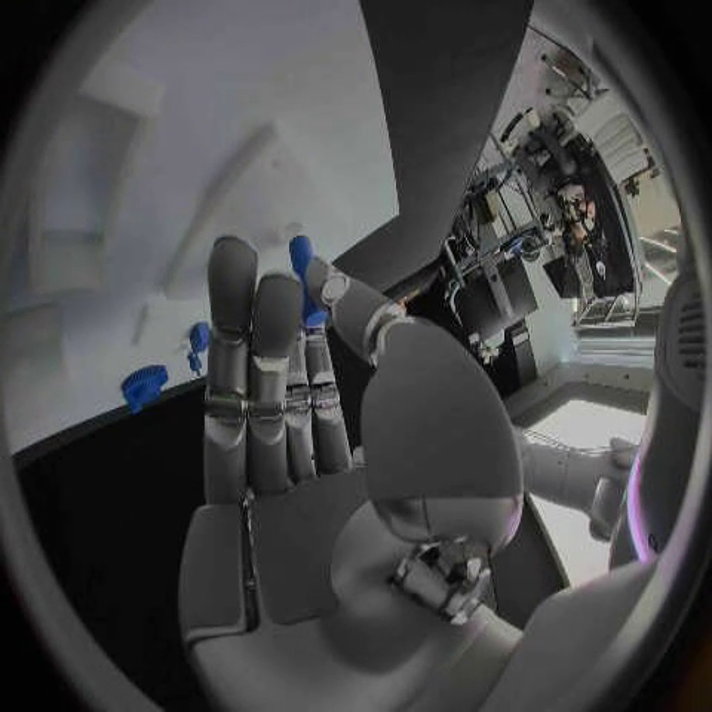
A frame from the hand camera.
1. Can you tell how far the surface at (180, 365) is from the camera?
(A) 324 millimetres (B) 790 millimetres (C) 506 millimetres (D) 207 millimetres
D
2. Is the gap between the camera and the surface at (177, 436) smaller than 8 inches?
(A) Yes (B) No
B
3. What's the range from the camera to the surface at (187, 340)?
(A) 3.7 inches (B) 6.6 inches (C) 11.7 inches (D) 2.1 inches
B
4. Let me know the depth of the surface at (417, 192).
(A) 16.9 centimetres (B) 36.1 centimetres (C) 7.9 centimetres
A
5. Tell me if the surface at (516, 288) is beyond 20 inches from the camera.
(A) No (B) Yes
B
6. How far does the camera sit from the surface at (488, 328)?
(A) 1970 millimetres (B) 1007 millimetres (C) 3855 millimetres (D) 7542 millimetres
B
